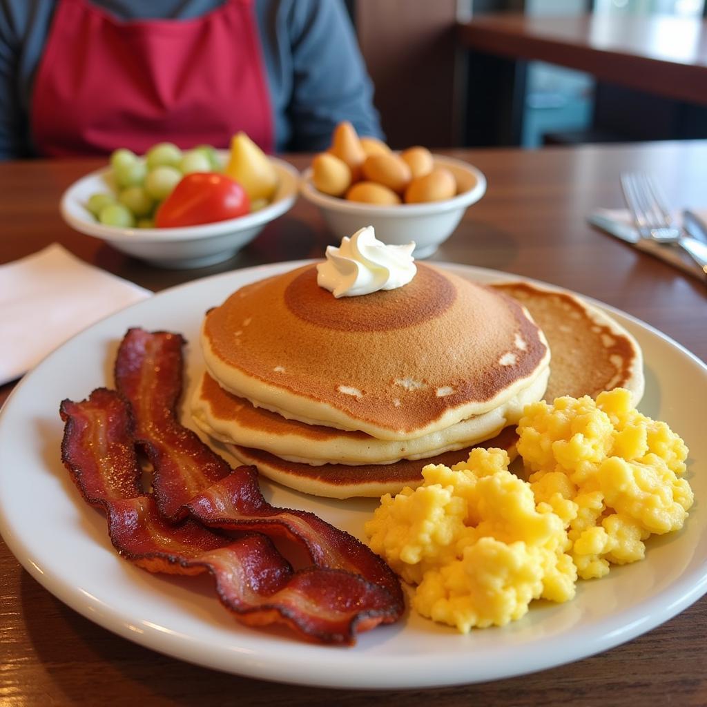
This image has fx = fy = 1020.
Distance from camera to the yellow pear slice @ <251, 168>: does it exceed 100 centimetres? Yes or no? no
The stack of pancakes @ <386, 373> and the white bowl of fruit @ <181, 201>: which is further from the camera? the white bowl of fruit
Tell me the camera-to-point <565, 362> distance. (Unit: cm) about 45.4 centimetres
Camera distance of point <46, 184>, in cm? about 69.9 centimetres
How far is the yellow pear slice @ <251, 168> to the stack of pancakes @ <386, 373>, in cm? about 23.9 centimetres
